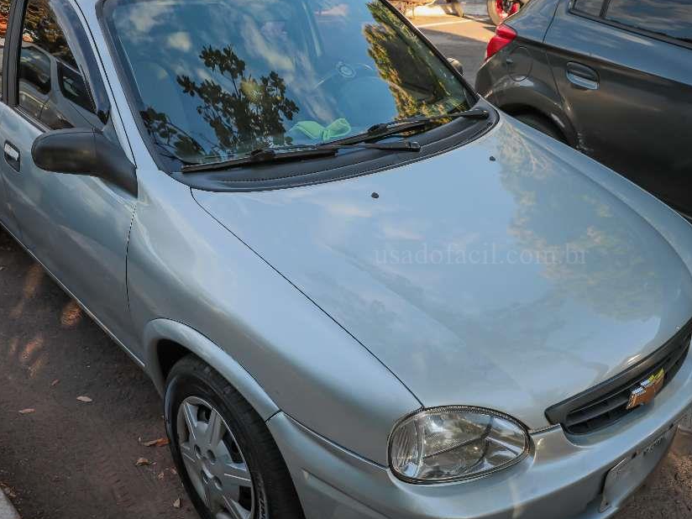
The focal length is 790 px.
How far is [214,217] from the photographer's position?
2510mm

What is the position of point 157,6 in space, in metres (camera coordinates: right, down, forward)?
(-0.74, -0.99, 3.04)

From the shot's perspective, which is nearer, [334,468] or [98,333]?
[334,468]

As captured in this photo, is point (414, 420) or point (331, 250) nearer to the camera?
point (414, 420)

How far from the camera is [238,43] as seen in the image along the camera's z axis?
3.05 metres

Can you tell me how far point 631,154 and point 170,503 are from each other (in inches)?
117

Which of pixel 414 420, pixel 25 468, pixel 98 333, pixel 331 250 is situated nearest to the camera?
pixel 414 420

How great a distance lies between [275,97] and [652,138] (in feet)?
7.28

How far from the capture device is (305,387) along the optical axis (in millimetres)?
2108

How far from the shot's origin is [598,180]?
10.4 feet

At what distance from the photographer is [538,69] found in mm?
4628

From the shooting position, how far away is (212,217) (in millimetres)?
2512

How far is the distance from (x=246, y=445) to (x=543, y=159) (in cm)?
170

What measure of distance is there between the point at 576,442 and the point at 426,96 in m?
1.73

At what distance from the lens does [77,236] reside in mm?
3014

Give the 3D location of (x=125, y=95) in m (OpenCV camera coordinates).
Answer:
(-0.80, -0.59, 2.80)

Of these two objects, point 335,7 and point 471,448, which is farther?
point 335,7

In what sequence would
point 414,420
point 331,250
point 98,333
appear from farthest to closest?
point 98,333
point 331,250
point 414,420

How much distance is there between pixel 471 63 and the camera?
9478 millimetres

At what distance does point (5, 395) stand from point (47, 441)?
0.42 m

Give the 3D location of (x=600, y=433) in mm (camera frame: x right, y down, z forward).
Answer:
(714, 491, 2267)

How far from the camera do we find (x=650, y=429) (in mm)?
2351

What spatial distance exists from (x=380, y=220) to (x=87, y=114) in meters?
1.22
